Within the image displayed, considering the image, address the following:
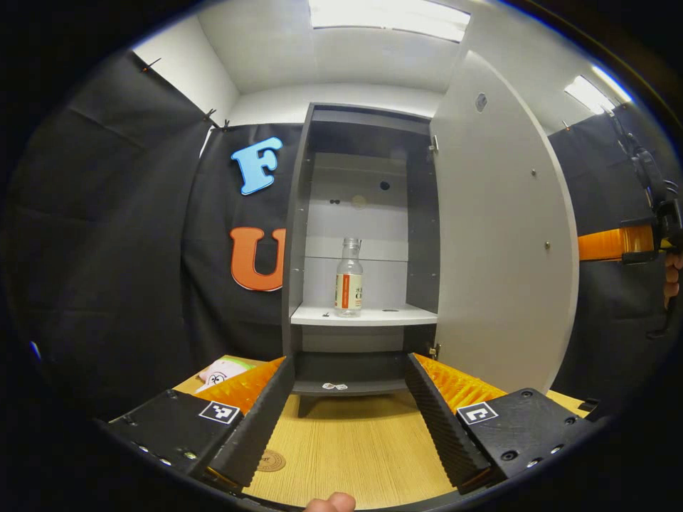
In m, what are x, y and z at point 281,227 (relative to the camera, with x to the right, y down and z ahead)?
(-0.246, -0.129, 0.898)

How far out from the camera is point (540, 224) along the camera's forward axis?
0.196 m

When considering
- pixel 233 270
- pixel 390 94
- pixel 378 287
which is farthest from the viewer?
pixel 390 94

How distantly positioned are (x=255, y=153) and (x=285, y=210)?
1.297 feet

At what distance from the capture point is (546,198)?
18.0cm

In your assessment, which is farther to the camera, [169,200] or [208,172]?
[208,172]

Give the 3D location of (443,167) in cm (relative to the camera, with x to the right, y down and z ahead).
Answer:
(23.3, -23.5, 45.3)

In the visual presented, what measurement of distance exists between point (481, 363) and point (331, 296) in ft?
1.612

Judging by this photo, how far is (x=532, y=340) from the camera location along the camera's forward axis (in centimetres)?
18.8

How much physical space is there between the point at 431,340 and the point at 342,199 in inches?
21.29

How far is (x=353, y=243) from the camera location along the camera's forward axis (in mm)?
489

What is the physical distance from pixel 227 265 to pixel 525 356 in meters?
0.983

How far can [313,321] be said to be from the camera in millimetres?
440

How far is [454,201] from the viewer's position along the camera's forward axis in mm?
413

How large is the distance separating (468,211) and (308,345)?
62.5cm

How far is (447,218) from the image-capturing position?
0.448m

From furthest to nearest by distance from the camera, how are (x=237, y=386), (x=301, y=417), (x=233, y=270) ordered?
(x=233, y=270), (x=301, y=417), (x=237, y=386)

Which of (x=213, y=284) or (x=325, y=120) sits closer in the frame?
(x=325, y=120)

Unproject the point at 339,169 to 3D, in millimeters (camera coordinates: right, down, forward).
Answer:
(-12, -332, 721)

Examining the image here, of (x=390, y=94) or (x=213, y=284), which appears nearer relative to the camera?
(x=213, y=284)

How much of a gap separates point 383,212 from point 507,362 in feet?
1.995

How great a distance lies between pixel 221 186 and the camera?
0.908 metres

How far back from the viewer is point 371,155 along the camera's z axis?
2.368ft
